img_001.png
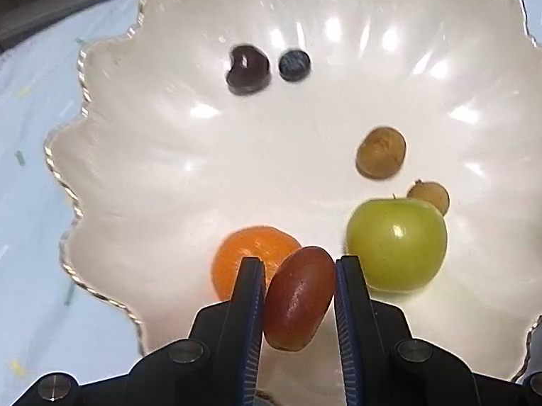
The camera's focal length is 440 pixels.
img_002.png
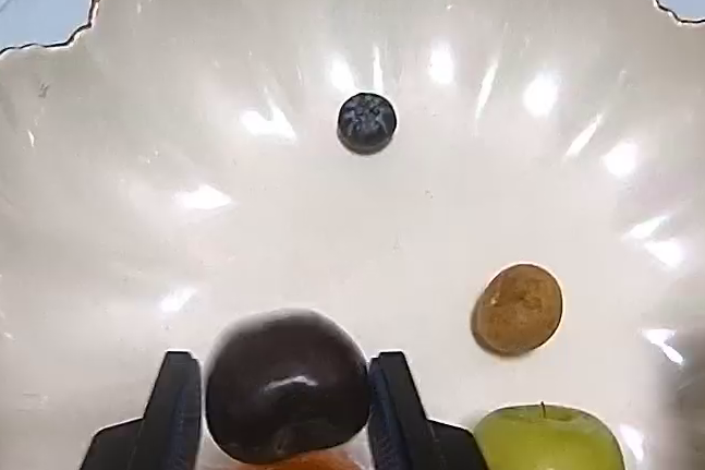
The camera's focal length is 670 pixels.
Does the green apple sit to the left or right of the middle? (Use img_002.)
right

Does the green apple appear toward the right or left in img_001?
right

